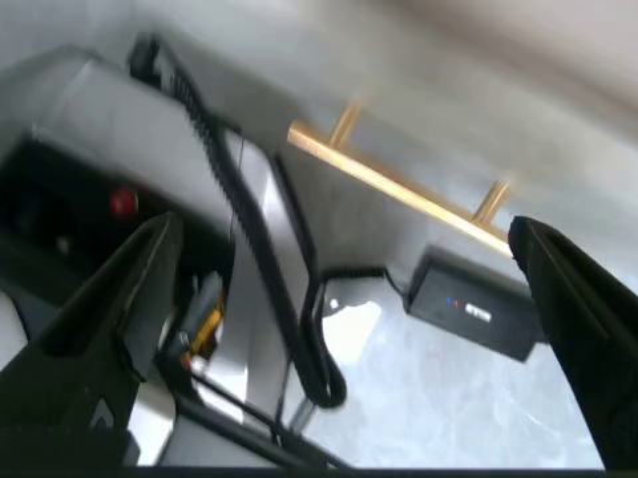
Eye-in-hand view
If I'm looking through this camera, how far away is the surface at (500, 288)? [cm] No need to be exact.

Close to 71 centimetres.

If I'm looking through this camera, how far away is the surface at (271, 174)? [cm] No need to be exact.

Close to 47 centimetres.

If I'm looking through this camera, how far away is the surface at (395, 404)? [cm] No need to be exact.

Close to 79 centimetres.

If I'm looking through this camera, how far away is the surface at (238, 205)? [cm] No need to be exact.

Close to 46 centimetres.

If I'm looking through this camera, how far away is the surface at (133, 205)? [cm] No need to be exact.

Close to 49 centimetres.

If I'm looking through this camera, how far away is the surface at (487, 314)? [cm] No need to be exact.

Close to 70 centimetres.

Find the distance between the surface at (194, 179) and the camera. [cm] No need to be exact.

The surface at (194, 179) sits about 47 centimetres away.

What's the spatial distance between the surface at (238, 205) and the surface at (271, 174)? [cm] No need to be exact.

Somewhere around 5 centimetres.

